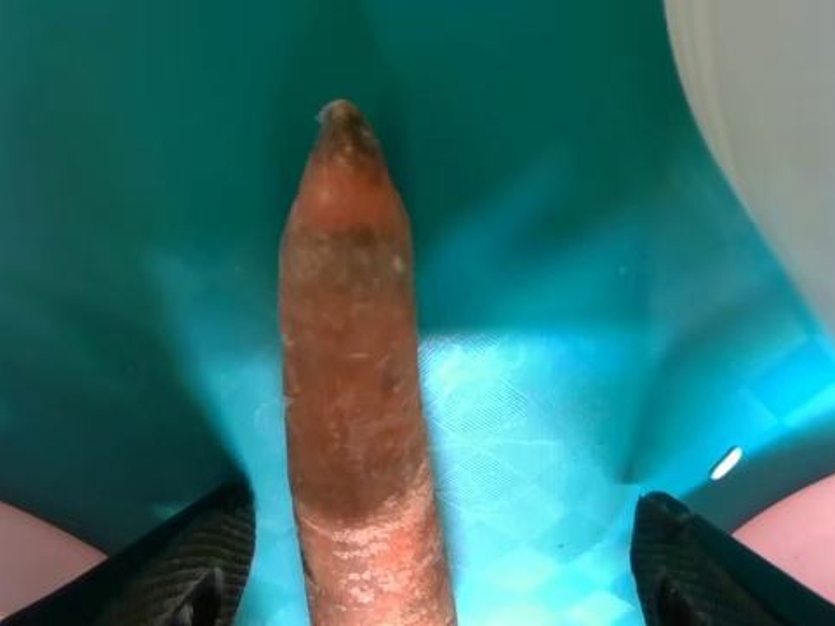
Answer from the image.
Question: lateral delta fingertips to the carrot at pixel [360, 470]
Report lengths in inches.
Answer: Left by 0.4 inches

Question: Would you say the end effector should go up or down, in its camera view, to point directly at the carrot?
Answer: Up

